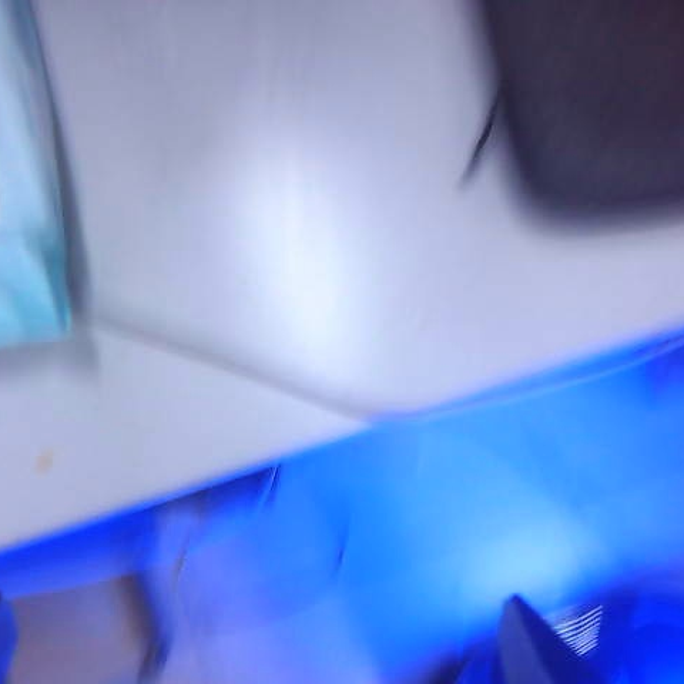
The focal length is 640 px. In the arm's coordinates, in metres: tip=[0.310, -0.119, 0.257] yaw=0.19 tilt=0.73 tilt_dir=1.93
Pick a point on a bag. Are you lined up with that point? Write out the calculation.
Bag: pixel (631, 100)
Where the gripper would land if lowered straight down: (364, 518)
Error right in the image ≈ 0.130 m
Error up in the image ≈ 0.203 m
Image right, in the arm's axes = (cos(yaw), sin(yaw)) = (cos(0.19), sin(0.19)) = (0.982, 0.189)
Image up, in the arm's axes = (-sin(yaw), cos(yaw)) = (-0.189, 0.982)
Move = error right * image right + error up * image up = 0.130 * (0.982, 0.189) + 0.203 * (-0.189, 0.982) = (0.089, 0.224) m
New position = tip + move = (0.310, -0.119) + (0.089, 0.224) = (0.399, 0.105) m
Length of the move = sqrt(0.089^2 + 0.224^2) = 0.241 m
Lined up (within 0.02 m)? 0.241 >= 0.02, so no
